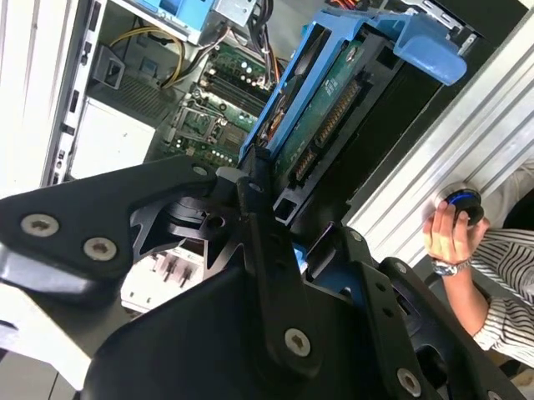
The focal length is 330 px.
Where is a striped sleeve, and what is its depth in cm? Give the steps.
Pixel: (506, 332)
Edges: (503, 353), (520, 305)
Span in pixels = sqrt((520 - 503)^2 + (353 - 305)^2) = 51 px
Actual span ≈ 12.2 cm
Distance = focal length * actual span / span in pixels = 330 * 12.2 / 51 = 78.9 cm
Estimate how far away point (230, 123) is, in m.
0.515
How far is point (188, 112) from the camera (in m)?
0.507
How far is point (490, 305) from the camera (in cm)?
75.9
